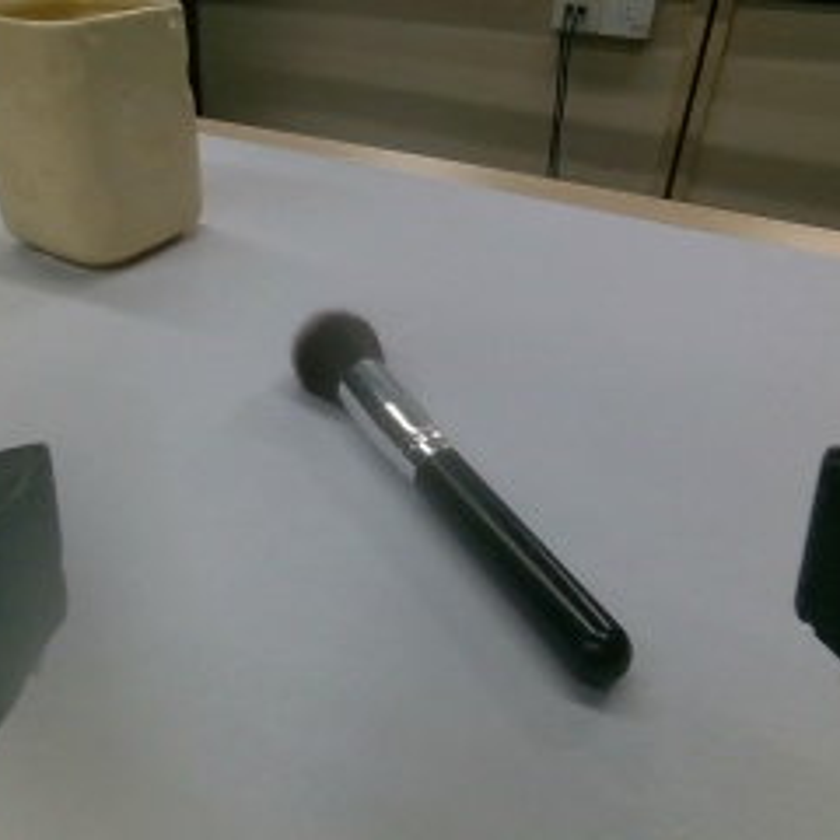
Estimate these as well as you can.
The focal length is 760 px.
The vertical direction in the picture that takes the cup to the silver ferrule is down.
The side of the image the cup must move toward to reach the silver ferrule is the right.
